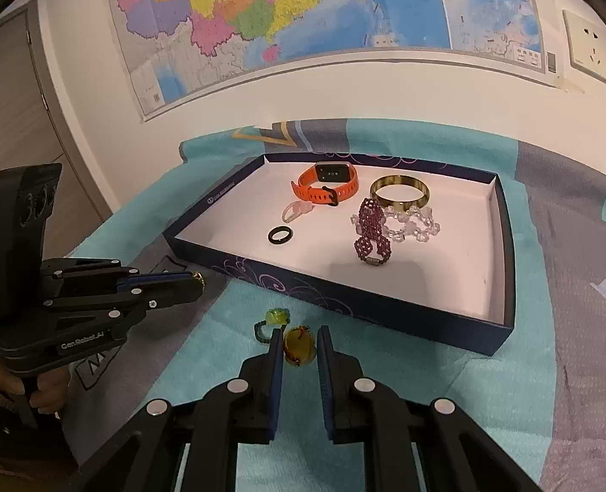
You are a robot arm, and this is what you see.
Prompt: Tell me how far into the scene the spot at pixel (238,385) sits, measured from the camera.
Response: I'd estimate 75 mm.

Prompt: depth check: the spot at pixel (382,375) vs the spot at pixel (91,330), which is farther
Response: I think the spot at pixel (382,375).

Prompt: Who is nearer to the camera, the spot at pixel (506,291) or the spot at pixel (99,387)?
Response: I'd say the spot at pixel (506,291).

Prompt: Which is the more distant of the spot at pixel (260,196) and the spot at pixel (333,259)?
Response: The spot at pixel (260,196) sits farther back.

